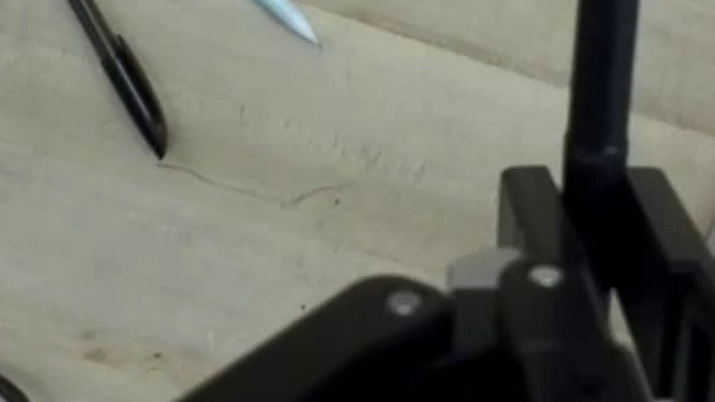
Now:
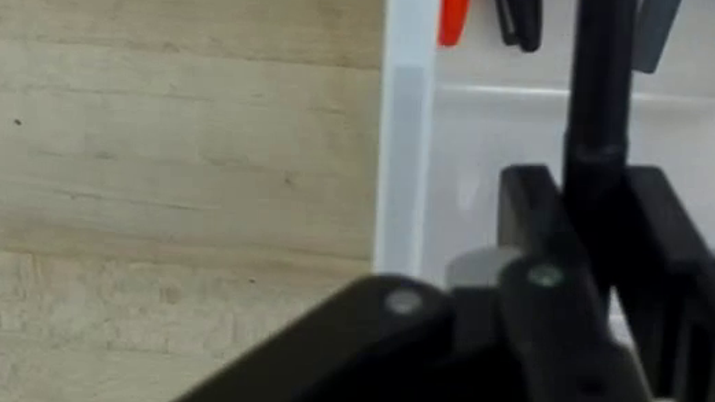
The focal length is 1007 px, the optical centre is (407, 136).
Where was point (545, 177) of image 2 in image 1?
on the gripper
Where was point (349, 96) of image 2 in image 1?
hidden
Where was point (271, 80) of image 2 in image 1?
hidden
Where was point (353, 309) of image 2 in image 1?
on the gripper
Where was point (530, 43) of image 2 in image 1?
out of view
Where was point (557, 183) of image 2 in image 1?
on the gripper
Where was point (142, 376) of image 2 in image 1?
out of view
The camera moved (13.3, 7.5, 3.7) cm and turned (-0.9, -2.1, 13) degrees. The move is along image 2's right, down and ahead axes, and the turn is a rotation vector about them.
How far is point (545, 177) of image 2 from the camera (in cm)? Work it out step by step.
Same point in image 1: it moves with the camera, so can't triangulate
Depth: about 16.0 cm
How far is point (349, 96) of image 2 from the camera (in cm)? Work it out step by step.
Same point in image 1: hidden, so can't triangulate
Depth: about 36.9 cm
